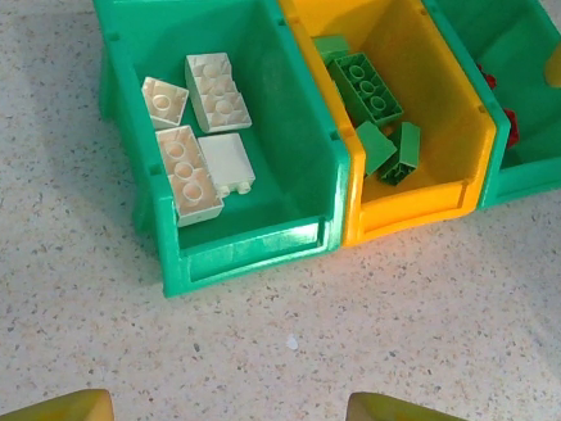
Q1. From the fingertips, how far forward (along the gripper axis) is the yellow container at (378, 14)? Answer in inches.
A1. 14.2 inches

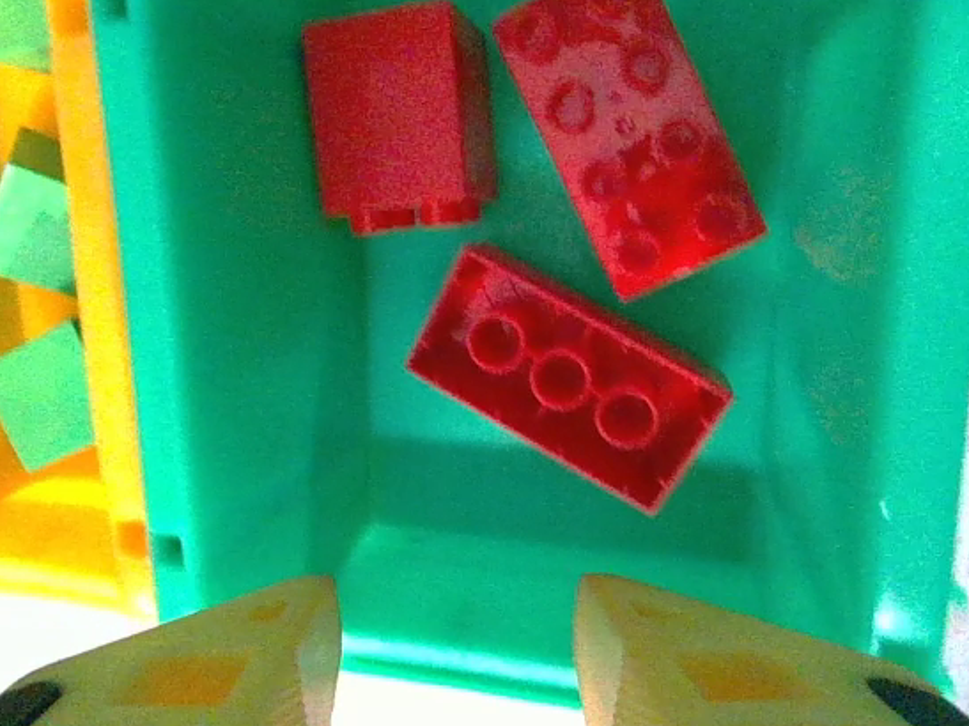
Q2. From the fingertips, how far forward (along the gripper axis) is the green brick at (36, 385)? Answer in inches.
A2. 3.5 inches

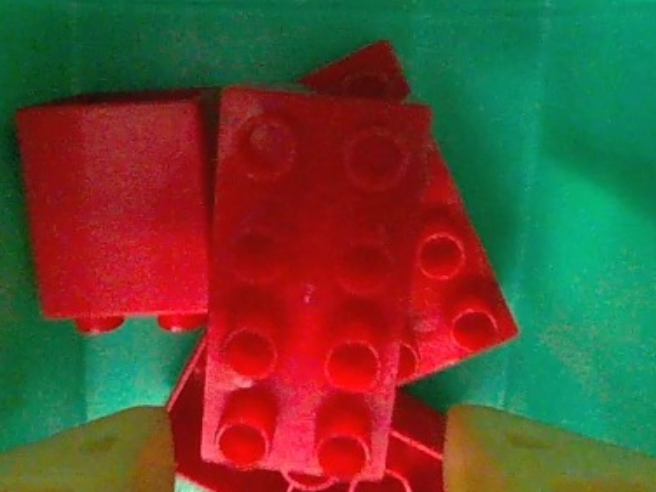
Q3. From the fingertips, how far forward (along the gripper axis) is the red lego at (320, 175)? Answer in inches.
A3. 1.0 inches

